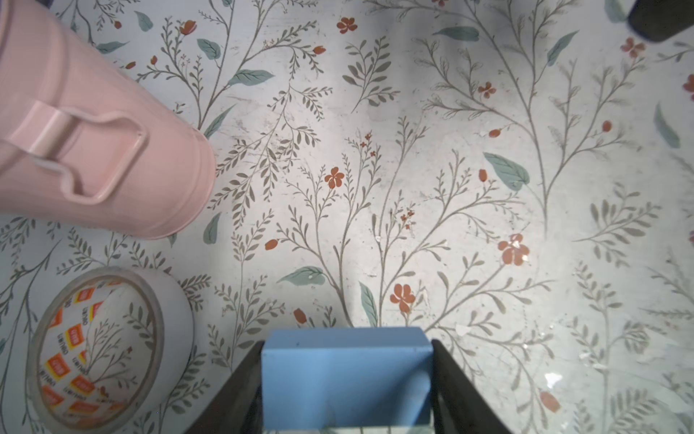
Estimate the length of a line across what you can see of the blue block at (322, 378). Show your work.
Real size ≈ 5.9 cm
Endpoints: (262, 380), (431, 376)
Size in pixels = sqrt((431 - 262)^2 + (380 - 376)^2) = 169 px
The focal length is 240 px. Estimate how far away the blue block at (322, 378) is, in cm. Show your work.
Depth = focal length * real size / size in pixels = 240 * 5.9 / 169 = 8.4 cm
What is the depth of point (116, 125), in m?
0.12
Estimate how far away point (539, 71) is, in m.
0.18
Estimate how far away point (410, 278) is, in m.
0.16
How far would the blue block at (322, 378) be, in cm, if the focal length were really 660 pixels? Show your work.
Depth = focal length * real size / size in pixels = 660 * 5.9 / 169 = 23.0 cm
